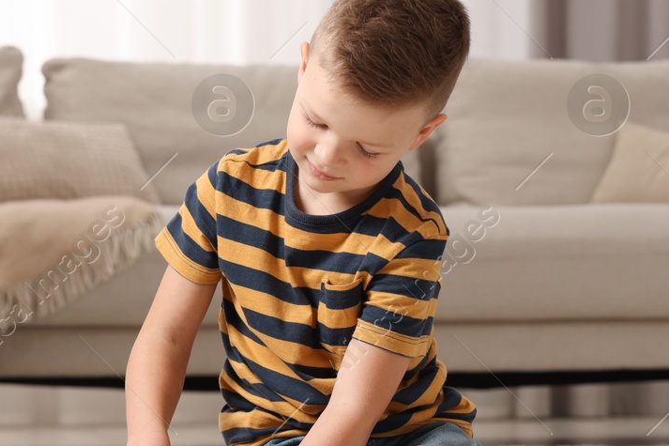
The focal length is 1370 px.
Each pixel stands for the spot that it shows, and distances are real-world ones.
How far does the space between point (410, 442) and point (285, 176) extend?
0.28 meters

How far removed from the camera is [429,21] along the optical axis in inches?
44.5

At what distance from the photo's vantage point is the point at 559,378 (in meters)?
2.68

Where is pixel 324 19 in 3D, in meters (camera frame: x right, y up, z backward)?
(-0.01, 0.17, -1.13)

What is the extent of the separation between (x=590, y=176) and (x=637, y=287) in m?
0.71

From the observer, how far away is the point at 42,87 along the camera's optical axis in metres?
3.55

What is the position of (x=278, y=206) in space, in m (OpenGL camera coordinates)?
(-0.05, 0.02, -1.27)

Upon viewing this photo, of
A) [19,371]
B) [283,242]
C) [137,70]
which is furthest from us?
[137,70]

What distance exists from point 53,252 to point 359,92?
1430 millimetres

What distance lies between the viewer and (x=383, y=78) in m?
1.09

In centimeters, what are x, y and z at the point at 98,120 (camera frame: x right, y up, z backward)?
(-52, 23, -309)

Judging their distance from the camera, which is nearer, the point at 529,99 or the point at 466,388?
the point at 466,388

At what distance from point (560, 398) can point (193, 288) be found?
2.61 meters

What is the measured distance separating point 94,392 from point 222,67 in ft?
3.21

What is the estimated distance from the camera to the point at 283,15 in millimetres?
3786

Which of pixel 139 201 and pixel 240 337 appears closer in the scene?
pixel 240 337

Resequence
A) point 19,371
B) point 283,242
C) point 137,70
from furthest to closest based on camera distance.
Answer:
point 137,70 > point 19,371 > point 283,242

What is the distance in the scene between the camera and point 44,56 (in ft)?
12.0

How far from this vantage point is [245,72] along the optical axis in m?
3.20

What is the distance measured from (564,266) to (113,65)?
121 cm

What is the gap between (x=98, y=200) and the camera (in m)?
2.57

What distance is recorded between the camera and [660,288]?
2562mm
